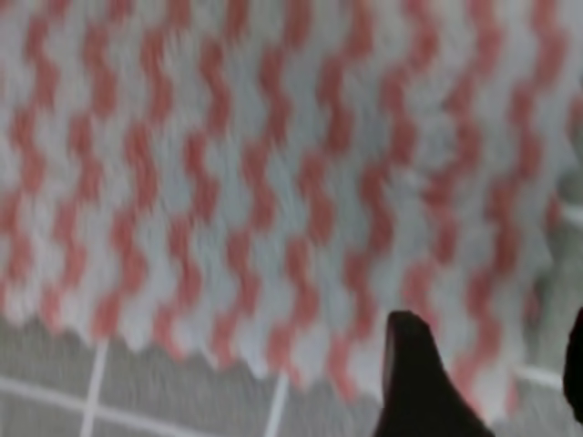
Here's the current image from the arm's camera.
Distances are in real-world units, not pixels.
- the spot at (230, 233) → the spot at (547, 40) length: 10.7 cm.
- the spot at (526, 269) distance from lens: 16.5 cm.
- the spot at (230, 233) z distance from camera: 16.6 cm.
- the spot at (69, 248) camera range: 17.1 cm.
